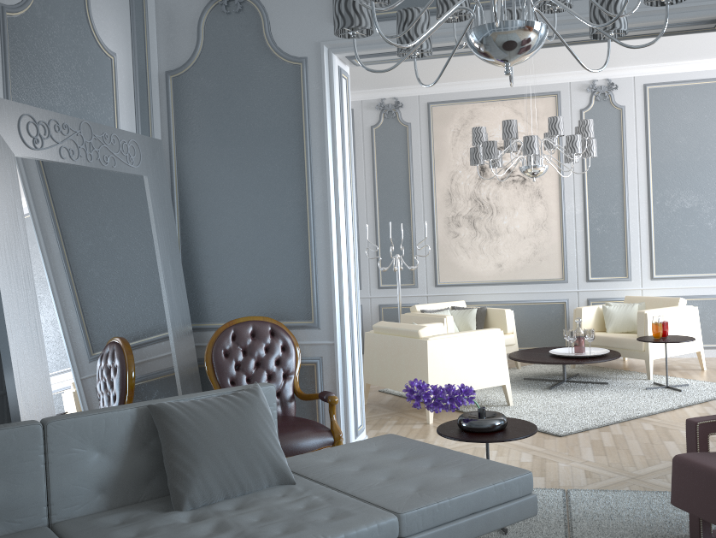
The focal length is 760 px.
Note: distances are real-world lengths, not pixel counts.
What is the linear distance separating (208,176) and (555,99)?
4.23 meters

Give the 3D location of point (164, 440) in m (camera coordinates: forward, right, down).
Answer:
(2.43, -0.61, 0.55)

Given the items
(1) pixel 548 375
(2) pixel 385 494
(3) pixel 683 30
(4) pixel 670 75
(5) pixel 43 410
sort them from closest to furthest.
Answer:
1. (2) pixel 385 494
2. (5) pixel 43 410
3. (3) pixel 683 30
4. (1) pixel 548 375
5. (4) pixel 670 75

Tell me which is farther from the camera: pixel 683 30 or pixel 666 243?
pixel 666 243

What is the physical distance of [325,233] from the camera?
4.04 metres

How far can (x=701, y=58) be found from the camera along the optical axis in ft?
22.2

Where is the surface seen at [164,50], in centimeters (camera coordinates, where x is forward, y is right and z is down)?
(423, -107, -121)

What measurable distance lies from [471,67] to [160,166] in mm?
3633

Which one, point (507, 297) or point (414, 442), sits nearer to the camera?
point (414, 442)

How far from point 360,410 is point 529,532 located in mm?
1465

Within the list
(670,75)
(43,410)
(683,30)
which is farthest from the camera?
(670,75)

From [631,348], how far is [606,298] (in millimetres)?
1155

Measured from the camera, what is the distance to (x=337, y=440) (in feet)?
11.8

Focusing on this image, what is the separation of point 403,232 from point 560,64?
2183 mm

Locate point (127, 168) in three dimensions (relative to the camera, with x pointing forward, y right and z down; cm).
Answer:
(377, -113, -49)

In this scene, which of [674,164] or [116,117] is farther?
[674,164]

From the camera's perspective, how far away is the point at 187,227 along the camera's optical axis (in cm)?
423

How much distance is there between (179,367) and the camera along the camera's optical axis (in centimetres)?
396

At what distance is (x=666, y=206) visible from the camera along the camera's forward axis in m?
7.01

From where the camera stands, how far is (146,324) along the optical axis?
373 cm

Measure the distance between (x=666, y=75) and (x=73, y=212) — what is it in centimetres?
571

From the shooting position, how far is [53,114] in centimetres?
324

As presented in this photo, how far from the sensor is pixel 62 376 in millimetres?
3067
